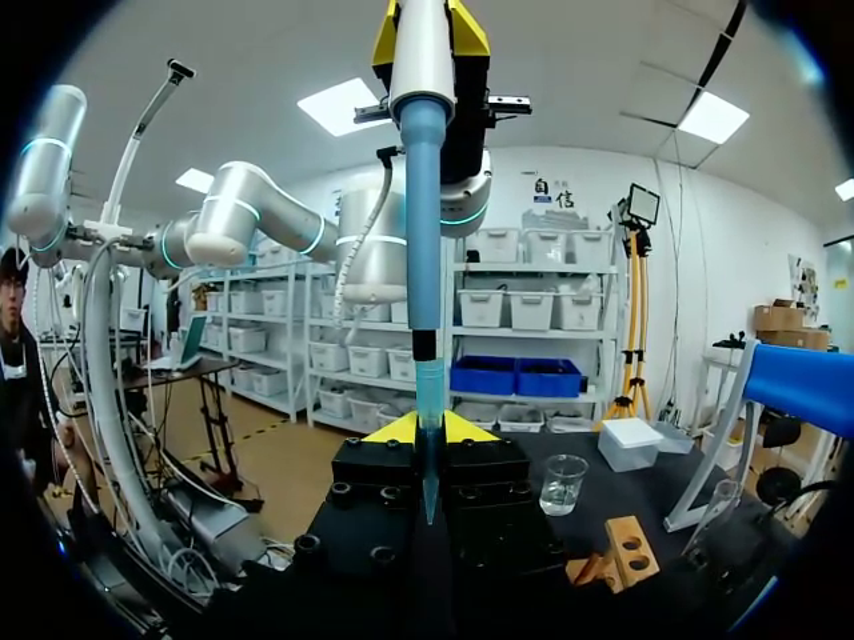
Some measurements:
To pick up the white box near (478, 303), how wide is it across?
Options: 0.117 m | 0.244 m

0.244 m

